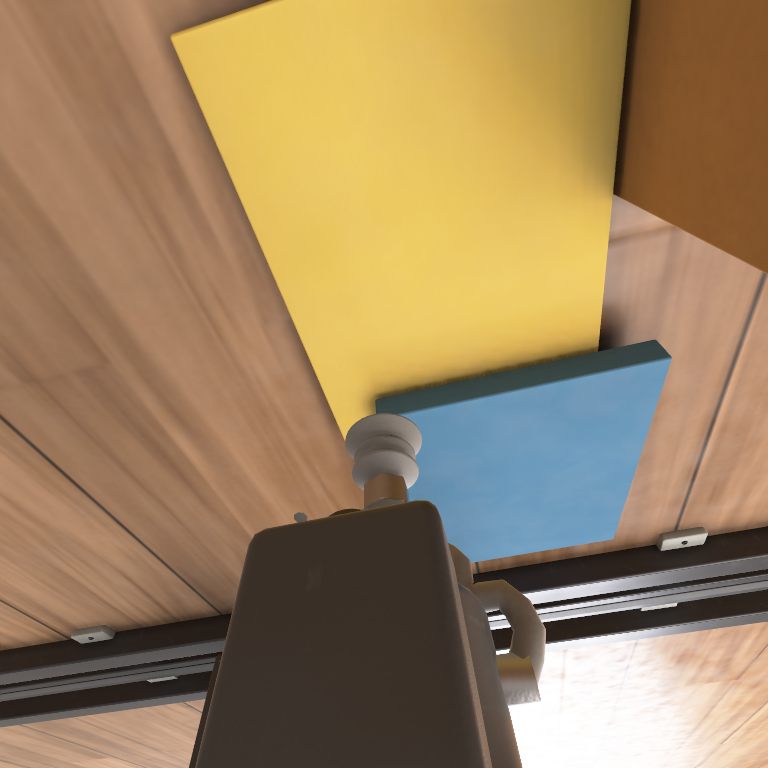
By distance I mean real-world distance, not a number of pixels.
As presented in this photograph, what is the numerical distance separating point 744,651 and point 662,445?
795 mm

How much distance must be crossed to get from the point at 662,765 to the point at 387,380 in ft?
7.326

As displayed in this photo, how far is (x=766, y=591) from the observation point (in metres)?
0.686

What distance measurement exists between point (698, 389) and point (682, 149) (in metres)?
0.295

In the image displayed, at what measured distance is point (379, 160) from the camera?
0.840 ft

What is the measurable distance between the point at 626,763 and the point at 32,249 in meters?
2.305

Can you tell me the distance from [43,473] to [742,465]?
804mm

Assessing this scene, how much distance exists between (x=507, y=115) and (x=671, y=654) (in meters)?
1.104

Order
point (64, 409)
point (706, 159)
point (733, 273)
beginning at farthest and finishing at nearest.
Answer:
point (64, 409)
point (733, 273)
point (706, 159)

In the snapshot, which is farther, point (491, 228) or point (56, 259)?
point (56, 259)

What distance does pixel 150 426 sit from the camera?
16.38 inches

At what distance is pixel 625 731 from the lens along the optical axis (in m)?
1.260

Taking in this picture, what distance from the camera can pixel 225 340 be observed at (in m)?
0.359

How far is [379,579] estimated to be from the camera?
0.056 meters

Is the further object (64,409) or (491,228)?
(64,409)

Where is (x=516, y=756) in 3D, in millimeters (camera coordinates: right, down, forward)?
(21, 59, 66)

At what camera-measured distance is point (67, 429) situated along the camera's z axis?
1.357ft

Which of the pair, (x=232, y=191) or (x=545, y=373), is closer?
(x=232, y=191)

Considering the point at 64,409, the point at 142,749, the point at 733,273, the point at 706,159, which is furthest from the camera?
the point at 142,749

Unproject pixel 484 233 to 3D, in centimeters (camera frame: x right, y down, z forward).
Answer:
(7.0, -10.5, 28.7)

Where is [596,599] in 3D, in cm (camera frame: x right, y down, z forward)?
(33.1, 33.6, 64.3)

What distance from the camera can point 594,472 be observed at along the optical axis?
427 mm

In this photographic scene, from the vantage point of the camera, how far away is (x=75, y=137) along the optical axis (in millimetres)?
263
